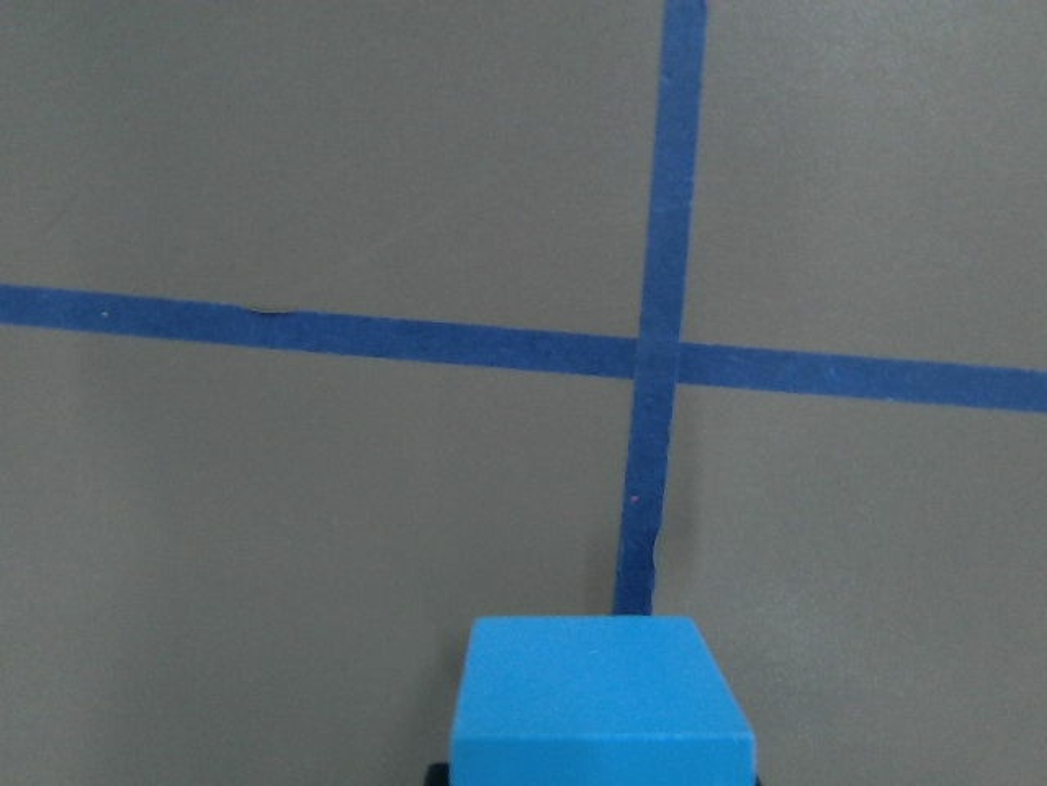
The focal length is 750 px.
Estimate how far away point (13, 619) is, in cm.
19.8
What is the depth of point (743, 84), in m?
0.177
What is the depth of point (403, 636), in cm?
19.4
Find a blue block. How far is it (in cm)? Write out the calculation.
Location: (568, 700)
Edges: (458, 700), (735, 700)
Span in the image = 735 − 458 = 277 px
Physical span ≈ 4.7 cm
Distance from the camera = focal length × physical span / span in the image = 750 × 4.7 / 277 = 12.7 cm
